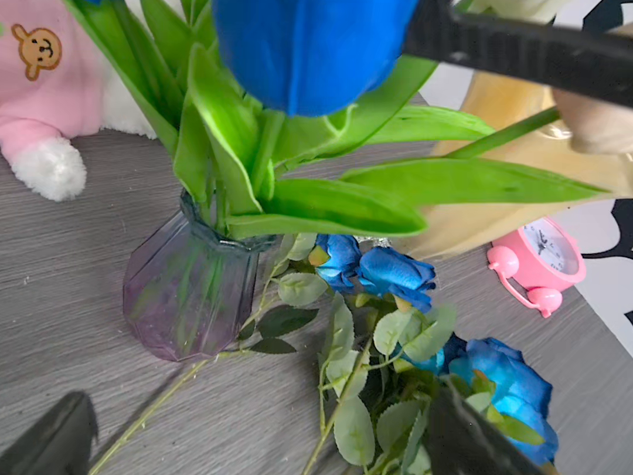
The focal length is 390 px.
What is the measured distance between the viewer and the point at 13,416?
0.23 meters

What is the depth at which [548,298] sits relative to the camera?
1.760 feet

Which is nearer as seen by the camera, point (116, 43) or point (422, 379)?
point (116, 43)

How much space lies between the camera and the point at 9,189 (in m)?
0.28

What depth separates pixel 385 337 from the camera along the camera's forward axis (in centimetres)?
33.4

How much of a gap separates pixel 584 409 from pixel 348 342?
31.7 centimetres

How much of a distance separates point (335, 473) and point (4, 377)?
23.7cm

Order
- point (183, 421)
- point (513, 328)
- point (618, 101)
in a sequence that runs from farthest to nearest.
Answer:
point (513, 328)
point (183, 421)
point (618, 101)

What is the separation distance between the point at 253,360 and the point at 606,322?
564 millimetres

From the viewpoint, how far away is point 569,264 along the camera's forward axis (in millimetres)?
571

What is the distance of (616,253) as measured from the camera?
62.5cm

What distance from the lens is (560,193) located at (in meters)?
0.14

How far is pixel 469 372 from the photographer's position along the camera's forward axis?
32.7 cm

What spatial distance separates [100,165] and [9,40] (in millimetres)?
118

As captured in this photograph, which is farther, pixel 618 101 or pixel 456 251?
pixel 456 251

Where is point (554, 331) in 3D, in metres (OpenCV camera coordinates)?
(0.275, 0.099, 0.537)

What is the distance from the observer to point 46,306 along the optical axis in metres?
0.26

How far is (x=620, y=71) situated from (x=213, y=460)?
0.943 feet

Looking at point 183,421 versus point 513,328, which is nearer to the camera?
point 183,421

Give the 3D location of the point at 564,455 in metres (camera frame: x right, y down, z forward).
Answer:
(0.226, 0.189, 0.439)

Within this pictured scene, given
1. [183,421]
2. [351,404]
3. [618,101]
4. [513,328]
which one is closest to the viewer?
[618,101]

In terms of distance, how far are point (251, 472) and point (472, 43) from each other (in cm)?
28.5

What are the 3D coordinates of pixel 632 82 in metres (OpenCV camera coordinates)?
(0.055, -0.026, 0.077)
